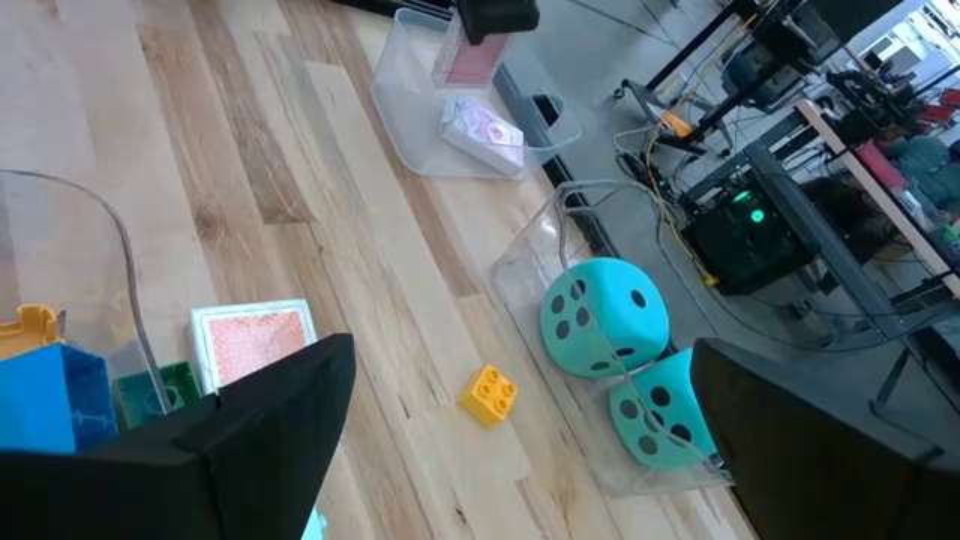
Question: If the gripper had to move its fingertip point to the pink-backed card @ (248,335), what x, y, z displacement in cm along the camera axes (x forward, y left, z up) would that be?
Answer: (17.3, 14.5, -1.7)

